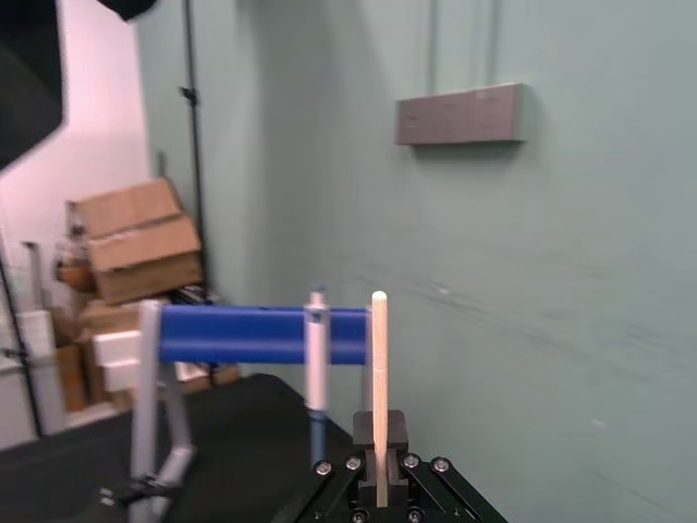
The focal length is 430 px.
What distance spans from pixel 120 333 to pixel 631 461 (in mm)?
1667

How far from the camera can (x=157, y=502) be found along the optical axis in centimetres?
54.4

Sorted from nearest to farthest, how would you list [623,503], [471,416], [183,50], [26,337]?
[623,503], [471,416], [26,337], [183,50]

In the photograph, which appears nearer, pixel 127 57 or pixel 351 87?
pixel 351 87

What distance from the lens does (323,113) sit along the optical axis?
3.620 ft

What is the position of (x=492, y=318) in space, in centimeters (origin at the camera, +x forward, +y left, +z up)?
(79.2, -25.9, -9.3)

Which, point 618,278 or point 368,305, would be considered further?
point 368,305

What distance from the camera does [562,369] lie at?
2.298 feet

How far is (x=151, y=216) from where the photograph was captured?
173.0 cm

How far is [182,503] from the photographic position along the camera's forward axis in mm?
567

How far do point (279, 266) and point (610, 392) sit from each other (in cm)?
100.7

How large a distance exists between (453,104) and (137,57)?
7.445 feet

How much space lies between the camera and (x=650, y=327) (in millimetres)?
593

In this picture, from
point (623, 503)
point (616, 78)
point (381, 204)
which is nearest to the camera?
point (616, 78)

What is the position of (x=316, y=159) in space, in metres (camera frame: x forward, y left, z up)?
(1.159, 0.098, 0.294)

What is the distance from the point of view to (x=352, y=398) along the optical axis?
1186 millimetres

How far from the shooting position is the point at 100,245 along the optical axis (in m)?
1.62

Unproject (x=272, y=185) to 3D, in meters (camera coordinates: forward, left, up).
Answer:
(1.364, 0.254, 0.263)

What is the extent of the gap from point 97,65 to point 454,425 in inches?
97.92

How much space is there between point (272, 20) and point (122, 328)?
124.2 centimetres

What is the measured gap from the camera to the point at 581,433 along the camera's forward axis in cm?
69.1

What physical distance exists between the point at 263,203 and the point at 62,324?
1518 mm

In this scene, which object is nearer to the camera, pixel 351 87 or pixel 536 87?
pixel 536 87
